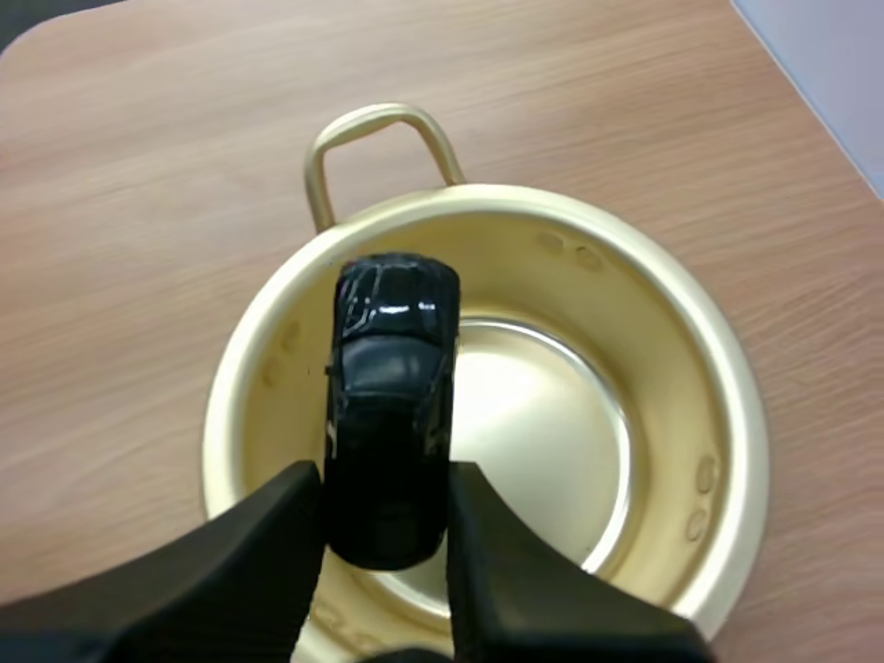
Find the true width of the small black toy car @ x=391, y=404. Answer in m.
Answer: about 0.025m
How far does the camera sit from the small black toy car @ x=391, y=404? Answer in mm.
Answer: about 105mm
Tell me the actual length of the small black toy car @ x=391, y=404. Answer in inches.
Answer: about 2.6in
